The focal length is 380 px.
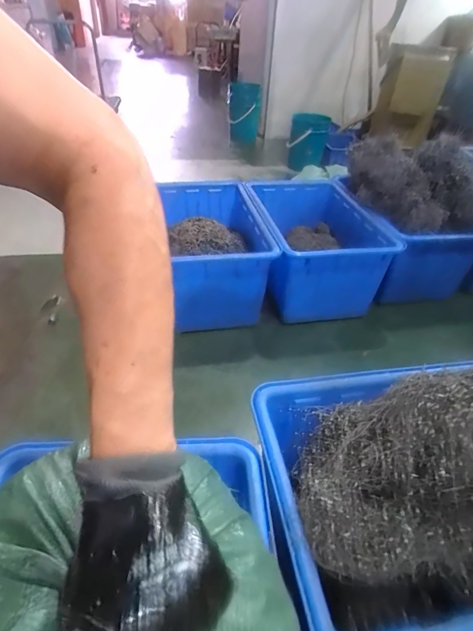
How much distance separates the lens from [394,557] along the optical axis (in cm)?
55.0

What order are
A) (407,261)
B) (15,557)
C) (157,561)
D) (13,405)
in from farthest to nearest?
1. (407,261)
2. (13,405)
3. (15,557)
4. (157,561)

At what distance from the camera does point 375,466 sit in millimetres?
602

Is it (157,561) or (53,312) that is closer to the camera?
(157,561)

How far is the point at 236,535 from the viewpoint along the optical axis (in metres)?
0.36

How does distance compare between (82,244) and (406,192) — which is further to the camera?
(406,192)

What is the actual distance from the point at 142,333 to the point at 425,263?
1.42 m

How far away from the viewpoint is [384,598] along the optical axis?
0.66 meters

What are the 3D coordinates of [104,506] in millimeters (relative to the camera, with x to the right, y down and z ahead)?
(-83, 121, 240)

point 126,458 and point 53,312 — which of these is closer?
point 126,458

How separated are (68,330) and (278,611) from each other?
4.217ft

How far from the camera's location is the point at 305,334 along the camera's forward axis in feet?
4.82

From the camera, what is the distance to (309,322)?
1506 millimetres

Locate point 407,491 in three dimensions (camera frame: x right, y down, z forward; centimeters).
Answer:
(26.9, 27.7, 59.5)

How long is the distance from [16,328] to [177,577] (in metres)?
1.46

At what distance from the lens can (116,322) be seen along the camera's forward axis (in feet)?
0.84

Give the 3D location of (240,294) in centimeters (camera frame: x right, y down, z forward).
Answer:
(1.6, -7.3, 131.5)

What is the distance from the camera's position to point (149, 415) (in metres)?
0.26

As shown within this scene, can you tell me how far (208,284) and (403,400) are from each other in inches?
32.57

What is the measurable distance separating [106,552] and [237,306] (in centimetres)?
113.6

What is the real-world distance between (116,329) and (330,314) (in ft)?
4.32

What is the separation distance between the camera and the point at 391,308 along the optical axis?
1574 mm

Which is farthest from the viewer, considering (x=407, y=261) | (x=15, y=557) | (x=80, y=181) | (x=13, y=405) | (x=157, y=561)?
(x=407, y=261)
